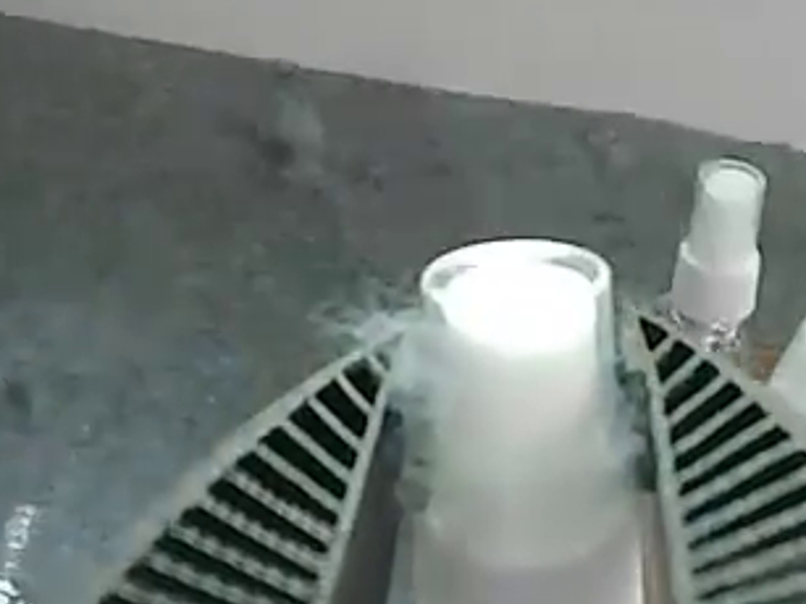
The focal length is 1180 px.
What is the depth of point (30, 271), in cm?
41.3
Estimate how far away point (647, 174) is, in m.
0.53
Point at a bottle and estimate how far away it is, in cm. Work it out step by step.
Pixel: (715, 274)
Edge pixels: (682, 245), (761, 266)
Size in the image = sqrt((761 - 682)^2 + (266 - 245)^2) = 82 px
Real size: about 2.2 cm
Distance = focal length * real size / size in the image = 1180 * 2.2 / 82 = 31.7 cm
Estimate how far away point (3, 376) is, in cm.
38.0
